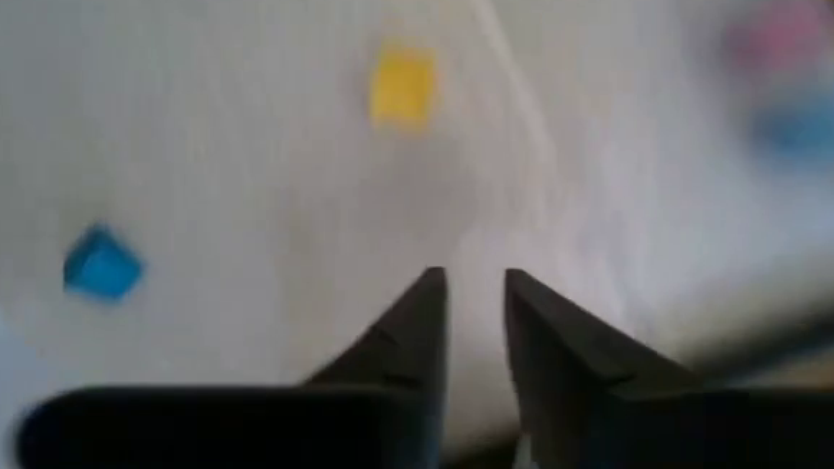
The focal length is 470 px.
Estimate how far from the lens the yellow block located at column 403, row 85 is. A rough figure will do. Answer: 247 millimetres
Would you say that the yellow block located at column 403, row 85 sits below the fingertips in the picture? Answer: no
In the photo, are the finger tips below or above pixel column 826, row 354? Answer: above
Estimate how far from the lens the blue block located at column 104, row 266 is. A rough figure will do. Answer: 265 millimetres
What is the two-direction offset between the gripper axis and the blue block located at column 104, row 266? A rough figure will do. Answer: 195 millimetres to the left, 66 millimetres down
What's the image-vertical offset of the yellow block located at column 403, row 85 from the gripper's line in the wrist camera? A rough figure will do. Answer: 32 millimetres up
